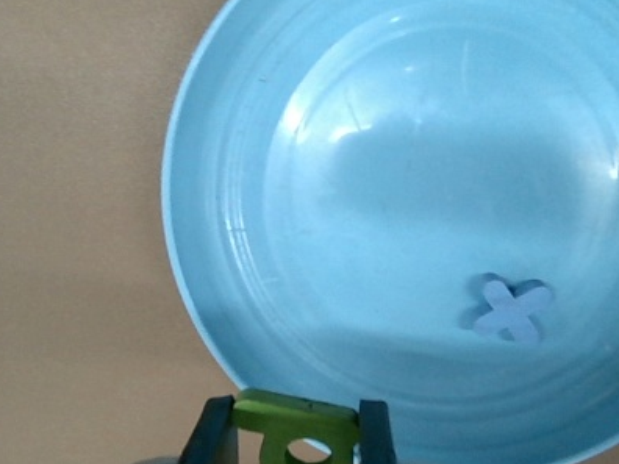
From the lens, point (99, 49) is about 22.7 cm away.
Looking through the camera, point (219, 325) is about 21.8 cm away.
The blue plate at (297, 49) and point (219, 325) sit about 10.1 cm from each other.
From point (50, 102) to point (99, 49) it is 2.8 cm.
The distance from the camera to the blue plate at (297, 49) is 21.0 cm.
